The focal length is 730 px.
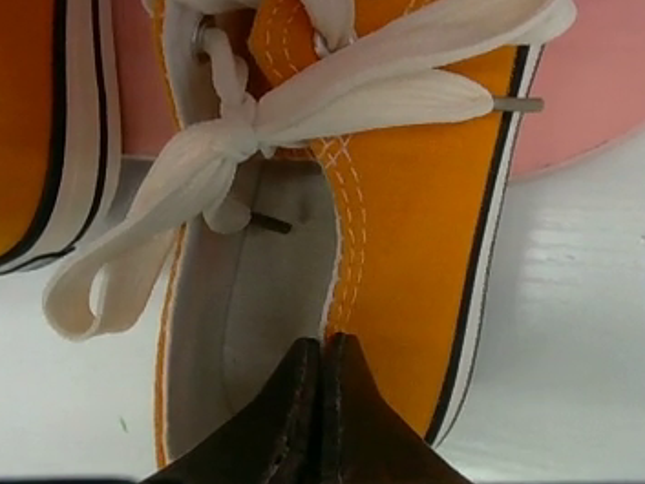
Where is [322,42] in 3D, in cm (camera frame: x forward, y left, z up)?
(15.2, 0.0, 4.2)

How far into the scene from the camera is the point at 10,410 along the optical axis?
0.28 m

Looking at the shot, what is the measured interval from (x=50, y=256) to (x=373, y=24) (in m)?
0.12

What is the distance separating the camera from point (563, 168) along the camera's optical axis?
206 mm

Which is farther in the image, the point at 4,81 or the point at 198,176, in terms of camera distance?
the point at 4,81

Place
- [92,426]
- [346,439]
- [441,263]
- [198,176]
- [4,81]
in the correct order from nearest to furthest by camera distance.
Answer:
[346,439] → [198,176] → [441,263] → [4,81] → [92,426]

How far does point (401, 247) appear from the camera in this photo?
15.9 cm

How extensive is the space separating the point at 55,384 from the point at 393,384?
0.16 m

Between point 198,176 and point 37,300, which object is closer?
point 198,176

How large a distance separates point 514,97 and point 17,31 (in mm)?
125

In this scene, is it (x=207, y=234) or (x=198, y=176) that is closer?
(x=198, y=176)

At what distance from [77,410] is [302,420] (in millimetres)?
190

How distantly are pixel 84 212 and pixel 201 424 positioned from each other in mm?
76

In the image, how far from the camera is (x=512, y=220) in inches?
8.31

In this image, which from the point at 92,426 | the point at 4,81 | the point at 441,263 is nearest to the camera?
the point at 441,263

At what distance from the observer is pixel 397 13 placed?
0.15 meters

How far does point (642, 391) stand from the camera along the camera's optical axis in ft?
0.65

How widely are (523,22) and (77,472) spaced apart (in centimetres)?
21.8

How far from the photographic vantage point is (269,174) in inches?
7.69

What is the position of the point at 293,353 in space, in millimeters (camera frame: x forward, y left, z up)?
(131, 5, -20)

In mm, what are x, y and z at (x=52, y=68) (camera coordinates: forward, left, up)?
(196, 72, 46)

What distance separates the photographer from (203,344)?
0.18m

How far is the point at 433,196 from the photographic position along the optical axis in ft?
0.52
